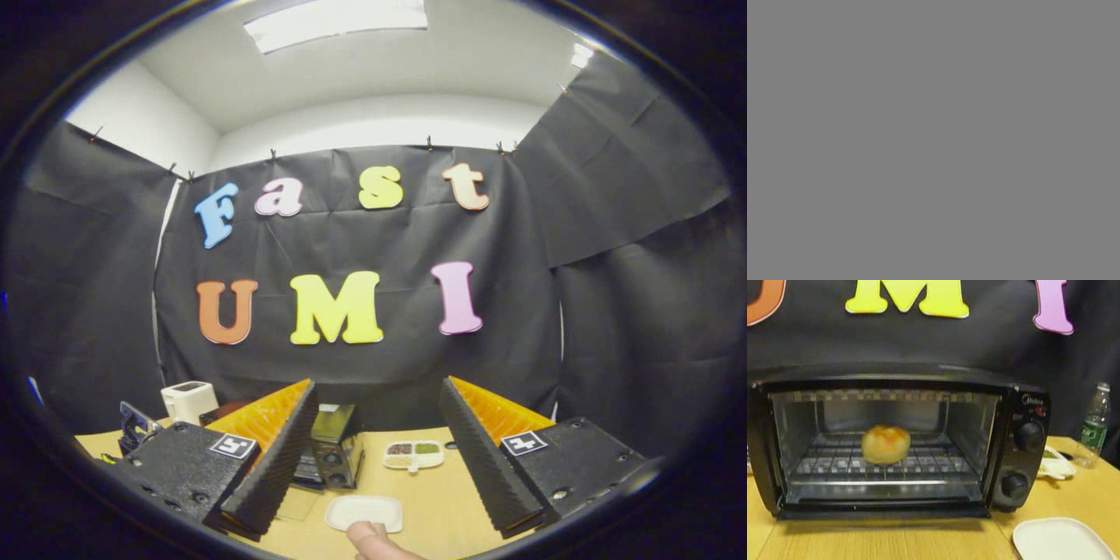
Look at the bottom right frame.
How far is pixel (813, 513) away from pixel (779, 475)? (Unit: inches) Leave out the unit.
2.6
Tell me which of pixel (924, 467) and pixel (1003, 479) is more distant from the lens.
pixel (924, 467)
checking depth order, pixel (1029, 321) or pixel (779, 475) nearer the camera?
pixel (779, 475)
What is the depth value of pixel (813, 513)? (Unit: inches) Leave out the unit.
10.8
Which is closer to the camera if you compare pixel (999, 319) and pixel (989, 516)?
pixel (989, 516)
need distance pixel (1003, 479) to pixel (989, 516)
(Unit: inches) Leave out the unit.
2.1
